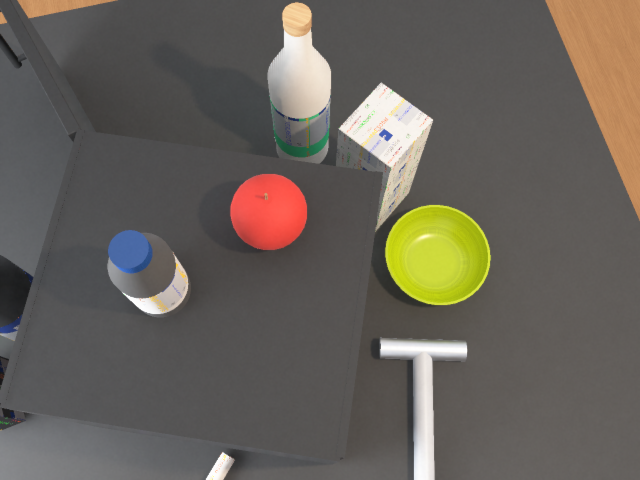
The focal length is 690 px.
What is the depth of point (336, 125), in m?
1.006
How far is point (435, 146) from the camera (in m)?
0.996
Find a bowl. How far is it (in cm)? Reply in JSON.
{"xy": [437, 255], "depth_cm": 93.9}
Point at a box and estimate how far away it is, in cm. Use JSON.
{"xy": [385, 144], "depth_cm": 75.8}
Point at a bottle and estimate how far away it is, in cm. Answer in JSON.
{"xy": [300, 91], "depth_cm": 79.4}
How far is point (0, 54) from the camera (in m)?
1.040
